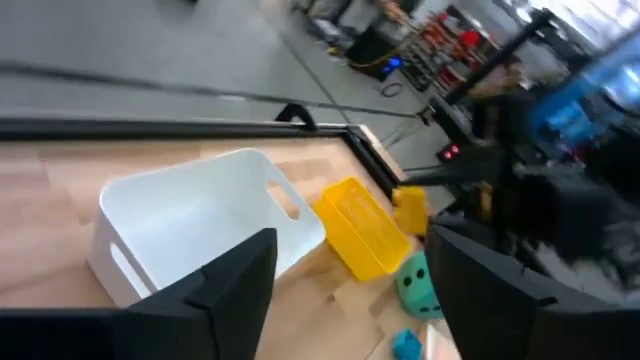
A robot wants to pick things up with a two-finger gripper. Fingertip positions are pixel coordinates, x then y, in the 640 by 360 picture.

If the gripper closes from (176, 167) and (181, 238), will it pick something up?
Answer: No

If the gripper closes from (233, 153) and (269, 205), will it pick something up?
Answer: No

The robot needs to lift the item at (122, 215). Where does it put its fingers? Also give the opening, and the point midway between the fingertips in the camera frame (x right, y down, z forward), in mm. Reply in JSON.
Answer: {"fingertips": [[144, 170], [213, 229]], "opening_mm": 86, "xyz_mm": [-138, 16, 310]}

